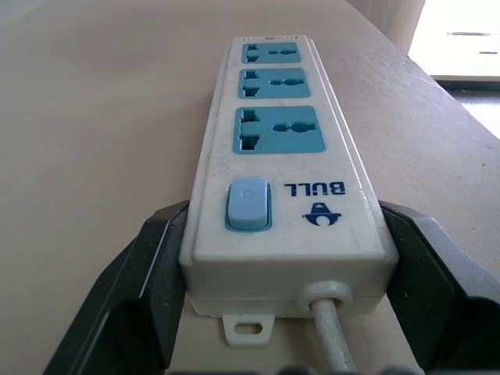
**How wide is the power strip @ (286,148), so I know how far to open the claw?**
0.06 m

